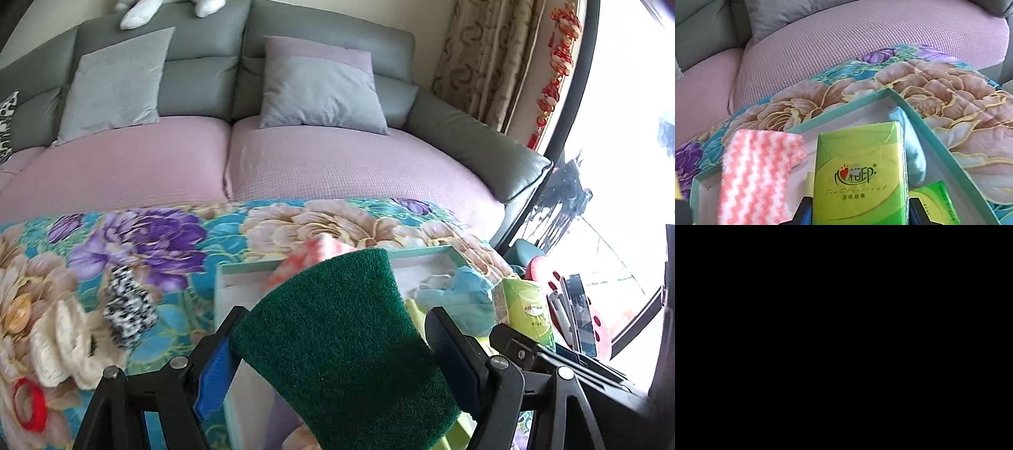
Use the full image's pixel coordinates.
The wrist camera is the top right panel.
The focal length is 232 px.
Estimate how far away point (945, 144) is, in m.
0.231
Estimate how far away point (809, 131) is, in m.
0.277
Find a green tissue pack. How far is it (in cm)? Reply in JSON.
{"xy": [862, 189], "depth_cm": 10.5}
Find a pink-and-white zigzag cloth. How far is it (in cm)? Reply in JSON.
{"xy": [756, 181], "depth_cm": 22.1}
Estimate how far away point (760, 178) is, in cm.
22.5
